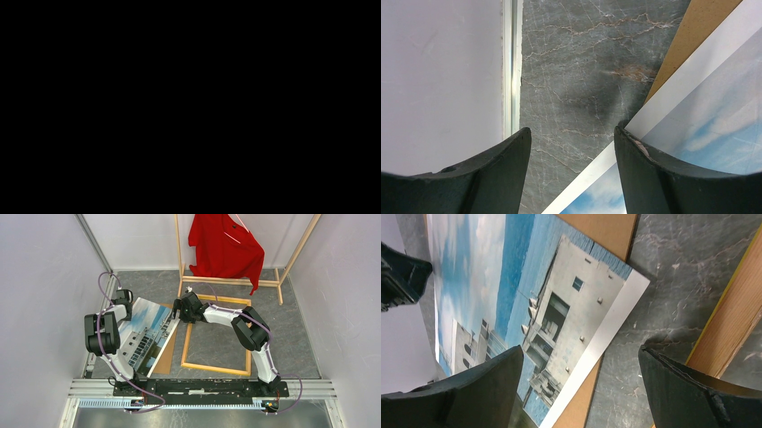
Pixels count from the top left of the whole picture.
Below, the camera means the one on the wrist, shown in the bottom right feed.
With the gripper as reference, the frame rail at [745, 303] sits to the right.
